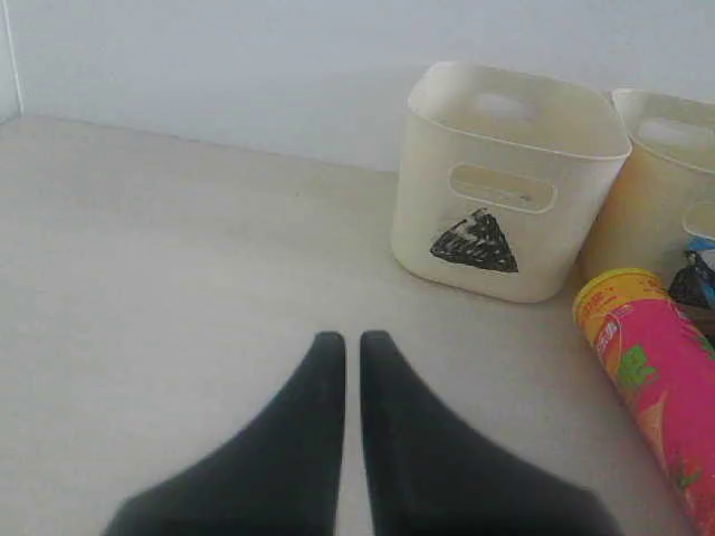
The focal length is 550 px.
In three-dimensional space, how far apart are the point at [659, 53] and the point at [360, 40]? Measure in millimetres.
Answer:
Around 306 millimeters, point to point.
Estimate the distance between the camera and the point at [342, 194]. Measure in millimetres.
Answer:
About 593 millimeters.
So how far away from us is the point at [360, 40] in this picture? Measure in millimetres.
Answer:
597 millimeters or so.
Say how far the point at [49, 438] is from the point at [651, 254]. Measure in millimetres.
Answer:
My estimate is 434 millimeters.
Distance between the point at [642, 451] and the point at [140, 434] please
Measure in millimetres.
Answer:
Just about 309 millimeters.
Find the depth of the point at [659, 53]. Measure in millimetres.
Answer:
About 564 millimeters.
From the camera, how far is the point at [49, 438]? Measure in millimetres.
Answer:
The camera is 293 millimeters from the point at [49, 438].
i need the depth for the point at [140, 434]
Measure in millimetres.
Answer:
304 millimeters, roughly.
